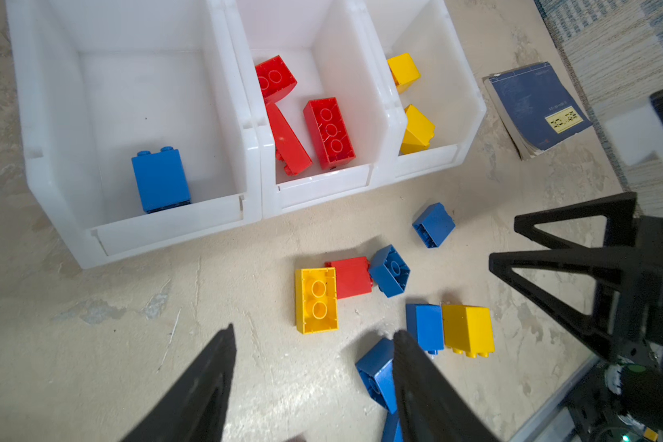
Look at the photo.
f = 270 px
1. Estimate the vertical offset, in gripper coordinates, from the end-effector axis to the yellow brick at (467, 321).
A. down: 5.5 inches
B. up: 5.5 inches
A
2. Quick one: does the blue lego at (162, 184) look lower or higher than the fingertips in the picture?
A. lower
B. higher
B
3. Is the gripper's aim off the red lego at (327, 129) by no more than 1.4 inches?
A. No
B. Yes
B
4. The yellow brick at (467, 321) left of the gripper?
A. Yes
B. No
B
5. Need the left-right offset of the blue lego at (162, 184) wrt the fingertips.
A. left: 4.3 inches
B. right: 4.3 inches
A
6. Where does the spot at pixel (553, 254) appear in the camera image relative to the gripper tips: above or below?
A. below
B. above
B
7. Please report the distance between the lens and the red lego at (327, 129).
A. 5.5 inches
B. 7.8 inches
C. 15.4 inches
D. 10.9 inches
D
